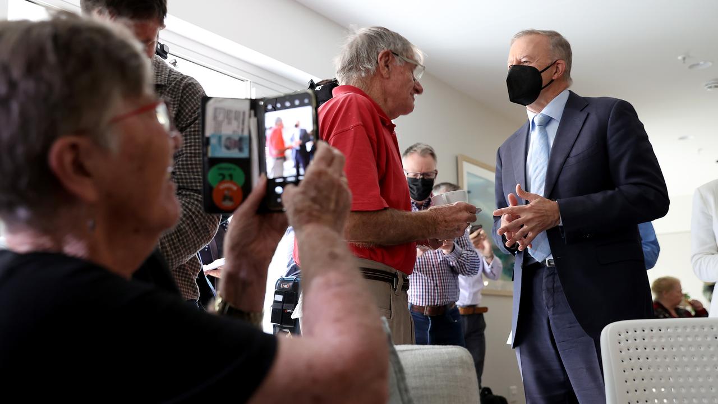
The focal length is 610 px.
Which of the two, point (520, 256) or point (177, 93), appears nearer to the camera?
point (177, 93)

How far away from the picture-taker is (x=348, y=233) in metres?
1.62

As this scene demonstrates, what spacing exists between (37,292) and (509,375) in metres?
6.00

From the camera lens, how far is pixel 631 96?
6336 mm

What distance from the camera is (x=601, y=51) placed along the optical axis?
5227 millimetres

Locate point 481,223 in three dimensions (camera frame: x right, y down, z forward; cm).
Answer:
(118, 21, 589)

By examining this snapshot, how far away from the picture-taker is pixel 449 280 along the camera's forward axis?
3.76 metres

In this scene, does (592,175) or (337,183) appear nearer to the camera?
(337,183)

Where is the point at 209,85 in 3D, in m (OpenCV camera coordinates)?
(-0.92, -0.72, 3.76)

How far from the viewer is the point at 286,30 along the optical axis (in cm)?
402

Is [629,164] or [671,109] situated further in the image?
[671,109]

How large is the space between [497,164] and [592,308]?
75 centimetres

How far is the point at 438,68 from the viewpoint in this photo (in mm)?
5527

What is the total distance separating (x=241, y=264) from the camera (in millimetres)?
968

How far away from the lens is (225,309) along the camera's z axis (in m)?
0.95

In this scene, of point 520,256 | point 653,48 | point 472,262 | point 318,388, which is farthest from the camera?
point 653,48

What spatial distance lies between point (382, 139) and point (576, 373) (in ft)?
3.04

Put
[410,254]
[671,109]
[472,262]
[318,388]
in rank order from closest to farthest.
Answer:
[318,388]
[410,254]
[472,262]
[671,109]

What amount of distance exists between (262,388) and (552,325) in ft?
5.13

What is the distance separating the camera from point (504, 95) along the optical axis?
628 cm

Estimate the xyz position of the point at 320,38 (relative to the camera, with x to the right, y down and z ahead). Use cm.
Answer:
(-28, -116, 435)

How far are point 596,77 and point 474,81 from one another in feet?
3.77

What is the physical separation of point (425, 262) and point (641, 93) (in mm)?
3799
